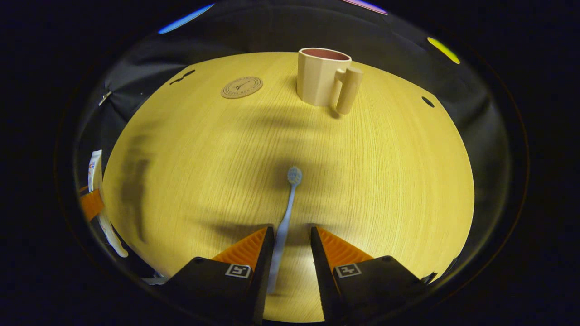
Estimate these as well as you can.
Question: Do you think the spot at (292, 159) or the spot at (372, 74) is closer to the camera?
Answer: spot at (292, 159)

Question: Along the viewing direction, how far away is the spot at (299, 100), in inches?
Answer: 8.6

Question: Work out how far the spot at (409, 125) is from the camera's viewpoint. (in inches)
Answer: 7.7

